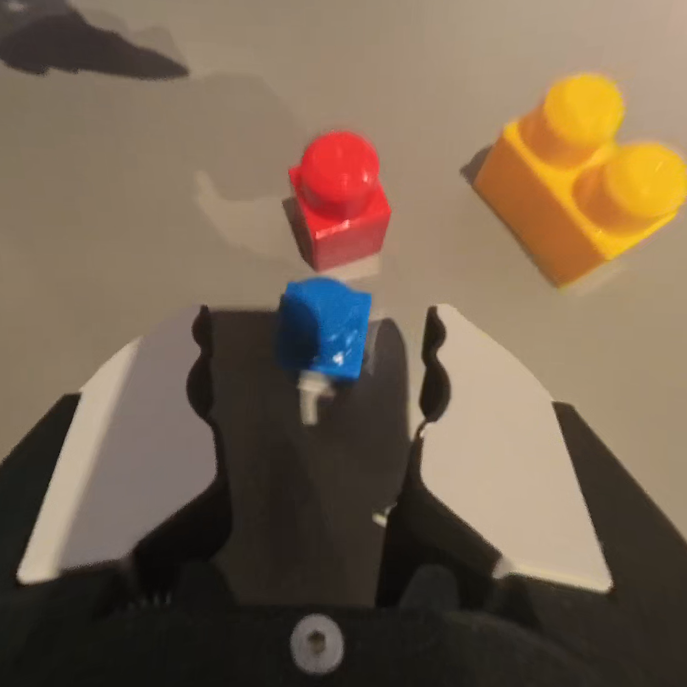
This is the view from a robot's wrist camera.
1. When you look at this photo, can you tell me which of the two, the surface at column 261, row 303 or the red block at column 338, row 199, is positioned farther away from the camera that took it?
surface at column 261, row 303
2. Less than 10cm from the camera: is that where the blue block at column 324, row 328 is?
no
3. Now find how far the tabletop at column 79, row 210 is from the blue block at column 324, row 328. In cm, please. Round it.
15
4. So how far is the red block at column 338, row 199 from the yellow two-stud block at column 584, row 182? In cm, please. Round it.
9
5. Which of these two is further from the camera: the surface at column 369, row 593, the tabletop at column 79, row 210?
tabletop at column 79, row 210
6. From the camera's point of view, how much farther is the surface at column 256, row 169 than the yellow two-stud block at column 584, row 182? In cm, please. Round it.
5
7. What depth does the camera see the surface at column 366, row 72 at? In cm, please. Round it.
22
